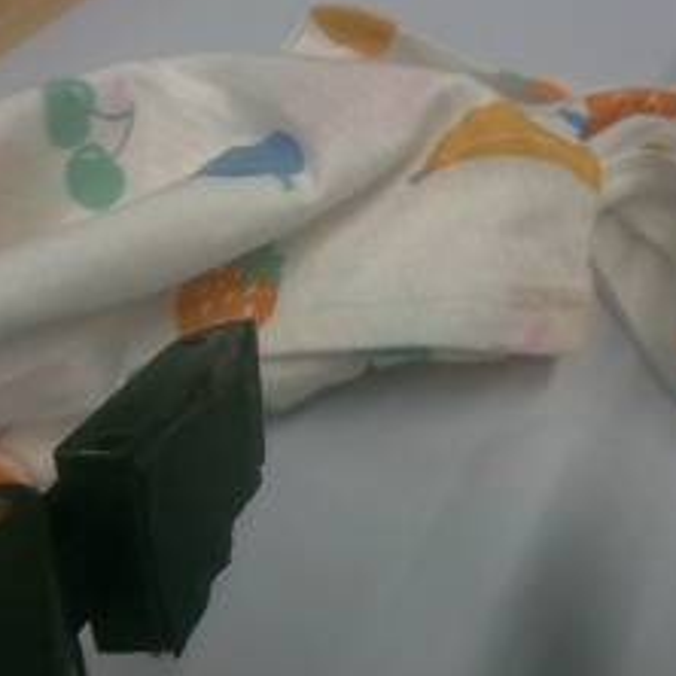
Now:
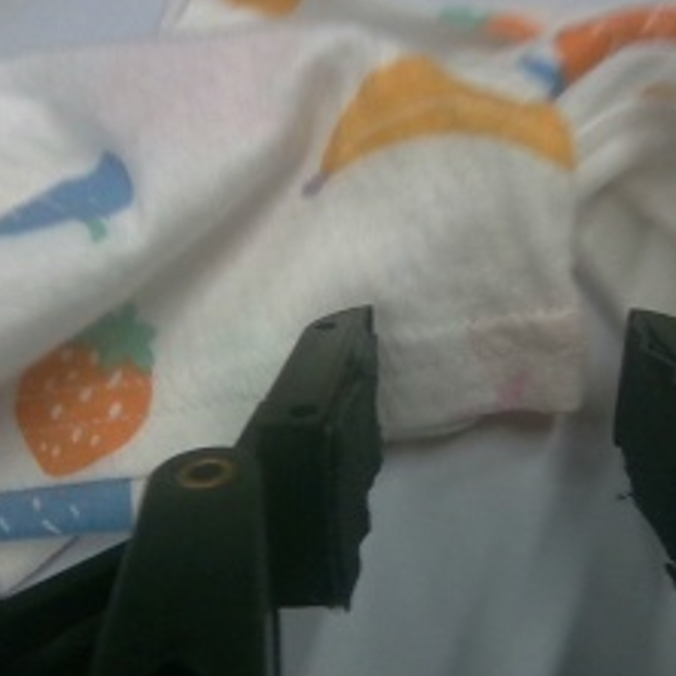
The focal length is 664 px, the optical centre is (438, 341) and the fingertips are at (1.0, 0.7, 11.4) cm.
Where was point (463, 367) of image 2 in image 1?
[505, 312]
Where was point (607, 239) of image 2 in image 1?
[608, 243]
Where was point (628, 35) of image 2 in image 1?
[636, 106]
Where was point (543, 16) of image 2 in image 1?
[569, 85]
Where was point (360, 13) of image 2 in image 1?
[437, 63]
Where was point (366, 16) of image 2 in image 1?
[438, 60]
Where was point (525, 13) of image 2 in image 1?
[556, 81]
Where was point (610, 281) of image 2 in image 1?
[604, 271]
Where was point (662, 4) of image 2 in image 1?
[659, 89]
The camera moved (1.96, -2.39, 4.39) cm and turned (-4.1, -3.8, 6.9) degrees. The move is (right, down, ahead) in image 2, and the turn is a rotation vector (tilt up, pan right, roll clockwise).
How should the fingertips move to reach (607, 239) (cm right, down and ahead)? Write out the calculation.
Same point in image 1: (608, 243)
Lens distortion: small
Corrected for the turn = (608, 243) rotated by (4.1, 3.8, -6.9) degrees = (642, 168)
Disparity in y = 168 − 239 = -71 px
Pixels from centre = 168 − 341 = -173 px
Depth = (focal length × move down − pixels from centre × move ahead) / disparity = (664 × (-2.39) − (-173) × 4.39) / (-71) = (-1586.96 − (-759.47)) / (-71) = -827.49 / (-71) = 11.7 cm
Right of the camera = (x − centre x) × depth / focal length = (607 − 438) × 11.7 / 664 = 3.0 cm
Down from the camera = (y − centre y) × depth / focal length = (239 − 341) × 11.7 / 664 = -1.8 cm
From the fingertips = (right, down, depth) − fingertips = (3.0, -1.8, 11.7) − (1.0, 0.7, 11.4) = (2.0, -2.5, 0.3) cm
Between the fingers? no
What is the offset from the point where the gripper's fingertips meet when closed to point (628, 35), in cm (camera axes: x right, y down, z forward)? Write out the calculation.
Same point in image 1: (636, 106)
Lens distortion: small
Corrected for the turn = (636, 106) rotated by (4.1, 3.8, -6.9) degrees = (657, 19)
Disparity in x = 657 − 628 = 29 px
Pixels from centre = 657 − 438 = 219 px
Depth = (focal length × move right − pixels from centre × move ahead) / disparity = (664 × 1.96 − 219 × 4.39) / 29 = (1301.44 − 961.41) / 29 = 340.03 / 29 = 11.7 cm
Right of the camera = (x − centre x) × depth / focal length = (628 − 438) × 11.7 / 664 = 3.3 cm
Down from the camera = (y − centre y) × depth / focal length = (35 − 341) × 11.7 / 664 = -5.4 cm
From the fingertips = (right, down, depth) − fingertips = (3.3, -5.4, 11.7) − (1.0, 0.7, 11.4) = (2.3, -6.1, 0.3) cm
Between the fingers? no
